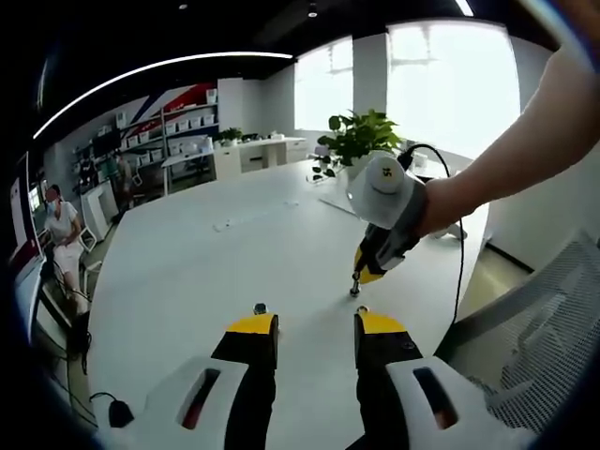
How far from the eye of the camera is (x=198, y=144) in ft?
8.916

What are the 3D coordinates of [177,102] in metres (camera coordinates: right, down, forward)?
(-3.626, -3.360, 3.580)

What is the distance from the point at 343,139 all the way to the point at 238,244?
0.715 metres

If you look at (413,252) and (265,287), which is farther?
(413,252)

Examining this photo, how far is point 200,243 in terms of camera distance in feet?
1.599

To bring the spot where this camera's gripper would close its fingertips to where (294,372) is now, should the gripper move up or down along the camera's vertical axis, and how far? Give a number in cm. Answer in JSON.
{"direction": "down", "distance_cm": 14.7}

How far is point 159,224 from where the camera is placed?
58.8 cm

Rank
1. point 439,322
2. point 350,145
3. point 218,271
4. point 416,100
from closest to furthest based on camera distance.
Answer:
point 439,322
point 218,271
point 350,145
point 416,100

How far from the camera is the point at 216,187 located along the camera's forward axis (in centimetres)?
91.3

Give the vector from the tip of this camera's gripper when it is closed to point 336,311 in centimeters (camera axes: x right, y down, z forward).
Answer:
(4.1, 9.0, 18.8)

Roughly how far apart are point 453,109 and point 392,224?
269.8 centimetres

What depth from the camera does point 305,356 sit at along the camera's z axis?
241 mm

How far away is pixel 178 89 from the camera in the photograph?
134.01 inches

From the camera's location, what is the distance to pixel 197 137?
4.185 metres

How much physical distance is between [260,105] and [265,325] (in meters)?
6.179

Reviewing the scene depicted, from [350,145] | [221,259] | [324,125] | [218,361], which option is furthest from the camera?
[324,125]

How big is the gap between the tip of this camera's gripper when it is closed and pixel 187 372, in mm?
90

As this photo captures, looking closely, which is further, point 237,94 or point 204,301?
point 237,94

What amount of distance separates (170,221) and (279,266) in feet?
1.689

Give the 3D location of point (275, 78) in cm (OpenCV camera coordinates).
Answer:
(-101.1, -399.9, 412.7)

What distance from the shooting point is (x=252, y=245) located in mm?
485

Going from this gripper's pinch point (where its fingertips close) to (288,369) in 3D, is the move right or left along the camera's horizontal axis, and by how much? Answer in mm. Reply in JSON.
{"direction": "left", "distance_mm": 32}

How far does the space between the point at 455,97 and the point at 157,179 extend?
19.961ft

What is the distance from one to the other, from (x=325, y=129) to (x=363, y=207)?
383.8 cm

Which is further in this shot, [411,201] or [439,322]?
[439,322]

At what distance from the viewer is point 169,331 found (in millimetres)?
247

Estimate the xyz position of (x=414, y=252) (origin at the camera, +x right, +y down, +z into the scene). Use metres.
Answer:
(0.253, 0.061, 0.445)
